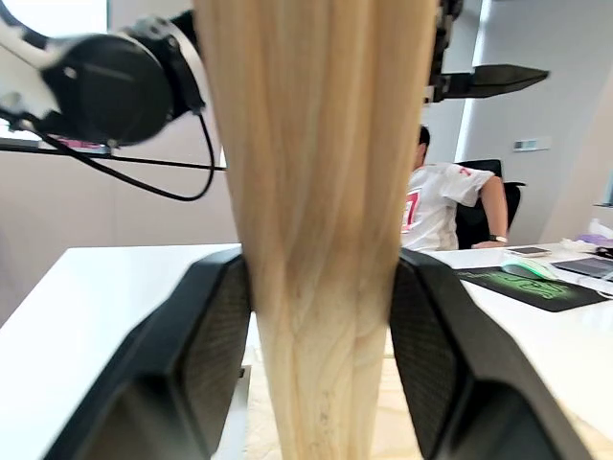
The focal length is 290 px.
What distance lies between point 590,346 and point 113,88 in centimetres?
57.3

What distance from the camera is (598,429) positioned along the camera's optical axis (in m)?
0.22

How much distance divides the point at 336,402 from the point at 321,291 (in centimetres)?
4.5

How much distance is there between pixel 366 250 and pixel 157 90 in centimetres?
23.0

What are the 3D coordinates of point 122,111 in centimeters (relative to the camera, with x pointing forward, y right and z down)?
(21.8, -14.2, -9.8)

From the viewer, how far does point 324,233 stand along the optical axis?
7.1cm

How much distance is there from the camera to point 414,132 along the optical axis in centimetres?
6.7

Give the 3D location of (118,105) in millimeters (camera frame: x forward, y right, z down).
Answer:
(214, -143, -101)

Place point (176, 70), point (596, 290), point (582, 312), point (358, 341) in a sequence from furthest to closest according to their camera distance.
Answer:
point (596, 290) → point (582, 312) → point (176, 70) → point (358, 341)

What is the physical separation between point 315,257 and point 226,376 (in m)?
0.04

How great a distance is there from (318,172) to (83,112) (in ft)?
0.75

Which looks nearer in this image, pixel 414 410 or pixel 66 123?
pixel 414 410

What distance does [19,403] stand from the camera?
0.644 feet

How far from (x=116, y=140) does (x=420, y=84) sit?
0.25 metres

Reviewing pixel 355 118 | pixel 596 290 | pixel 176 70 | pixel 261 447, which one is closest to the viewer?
pixel 355 118

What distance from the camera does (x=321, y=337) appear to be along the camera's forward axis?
8.6 cm

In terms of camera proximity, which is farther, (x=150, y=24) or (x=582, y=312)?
(x=582, y=312)

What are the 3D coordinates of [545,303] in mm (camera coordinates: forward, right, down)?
(526, 421, 109)

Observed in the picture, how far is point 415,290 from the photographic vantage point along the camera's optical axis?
6.9 centimetres

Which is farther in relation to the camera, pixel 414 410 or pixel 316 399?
pixel 316 399

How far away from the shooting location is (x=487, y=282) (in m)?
0.63

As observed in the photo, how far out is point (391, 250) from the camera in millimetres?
75

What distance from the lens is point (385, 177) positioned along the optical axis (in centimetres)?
6.8
